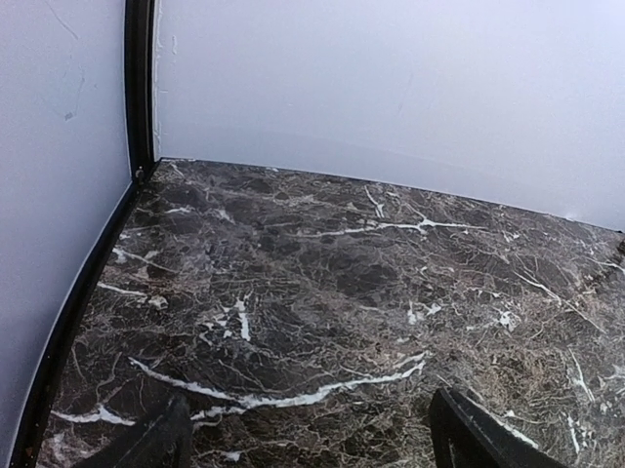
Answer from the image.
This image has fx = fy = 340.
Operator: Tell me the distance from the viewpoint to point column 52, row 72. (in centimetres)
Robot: Around 20.1 cm.
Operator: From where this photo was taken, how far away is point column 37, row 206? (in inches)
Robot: Roughly 8.5 in.
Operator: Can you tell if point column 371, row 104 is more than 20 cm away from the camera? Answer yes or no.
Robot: Yes.
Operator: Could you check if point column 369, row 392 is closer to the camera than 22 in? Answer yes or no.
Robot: Yes.
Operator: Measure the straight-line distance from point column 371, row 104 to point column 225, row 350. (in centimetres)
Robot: Close to 36.2 cm.
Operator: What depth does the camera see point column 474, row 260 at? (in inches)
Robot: Point column 474, row 260 sits about 14.6 in away.
